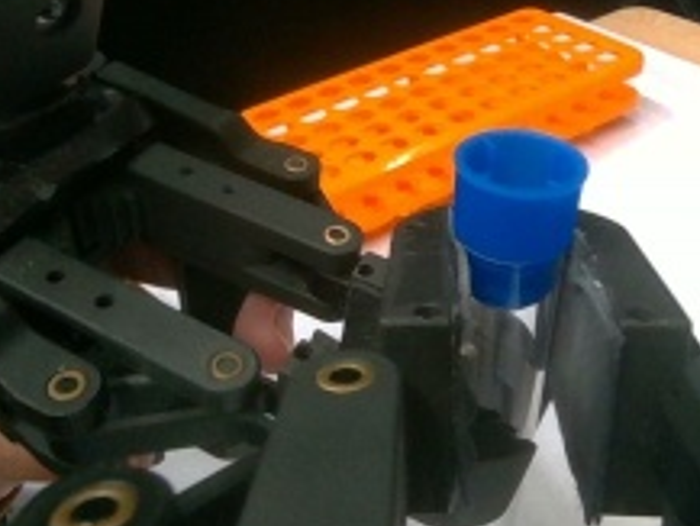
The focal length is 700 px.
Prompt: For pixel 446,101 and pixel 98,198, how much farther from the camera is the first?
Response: 27 cm

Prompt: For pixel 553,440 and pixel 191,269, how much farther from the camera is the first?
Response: 11 cm

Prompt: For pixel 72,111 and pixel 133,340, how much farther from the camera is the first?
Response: 4 cm

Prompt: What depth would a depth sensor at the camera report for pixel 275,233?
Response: 14 cm

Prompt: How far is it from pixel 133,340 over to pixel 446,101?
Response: 33 cm

